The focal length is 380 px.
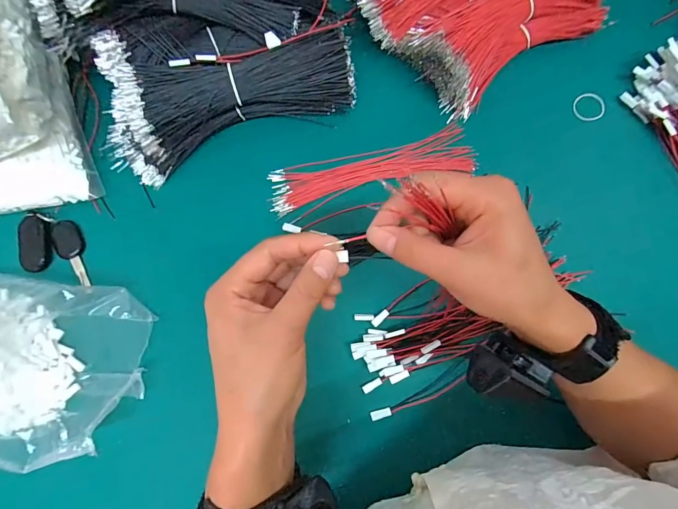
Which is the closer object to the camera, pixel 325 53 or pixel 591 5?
pixel 325 53

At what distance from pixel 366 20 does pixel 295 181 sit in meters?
0.186

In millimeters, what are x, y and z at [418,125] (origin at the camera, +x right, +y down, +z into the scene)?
(94, -150, 441)

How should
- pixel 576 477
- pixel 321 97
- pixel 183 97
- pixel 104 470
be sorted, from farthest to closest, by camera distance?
pixel 104 470 → pixel 321 97 → pixel 183 97 → pixel 576 477

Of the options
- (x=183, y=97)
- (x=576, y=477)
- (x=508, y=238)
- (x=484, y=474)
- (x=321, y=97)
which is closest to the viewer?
(x=508, y=238)

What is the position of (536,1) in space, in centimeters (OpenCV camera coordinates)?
(21.2, -27.0, 40.3)

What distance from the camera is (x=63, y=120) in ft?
1.325

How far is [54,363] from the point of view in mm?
371

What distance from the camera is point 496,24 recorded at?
388mm

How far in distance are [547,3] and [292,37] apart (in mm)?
276

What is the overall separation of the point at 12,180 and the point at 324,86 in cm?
32.6

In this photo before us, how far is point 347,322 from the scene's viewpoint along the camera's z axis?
377 millimetres

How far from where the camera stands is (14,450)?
29.3 cm

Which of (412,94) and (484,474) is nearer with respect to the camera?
(484,474)

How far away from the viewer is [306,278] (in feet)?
0.717

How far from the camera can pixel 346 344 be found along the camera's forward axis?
1.223 feet

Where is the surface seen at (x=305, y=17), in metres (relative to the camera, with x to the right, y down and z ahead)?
(-0.034, -0.239, 0.386)

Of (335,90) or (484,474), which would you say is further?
(335,90)

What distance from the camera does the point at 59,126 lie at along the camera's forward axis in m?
0.399

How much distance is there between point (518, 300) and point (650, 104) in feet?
1.209

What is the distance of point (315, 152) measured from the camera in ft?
1.476

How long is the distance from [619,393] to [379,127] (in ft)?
1.128

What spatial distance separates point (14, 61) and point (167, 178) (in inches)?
6.00
